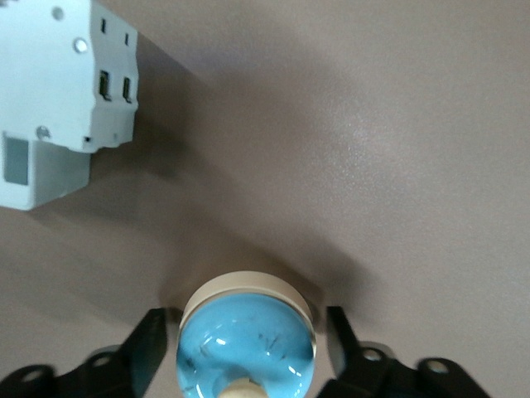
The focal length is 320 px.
You point straight at the white circuit breaker near (57, 100) after moving 5.2 centimetres left and 9.7 centimetres up.
Distance from the fingertips to the blue-domed bell near (248, 345): 4.5 centimetres.
The distance between the lens and the white circuit breaker near (57, 100) is 9.4 centimetres.
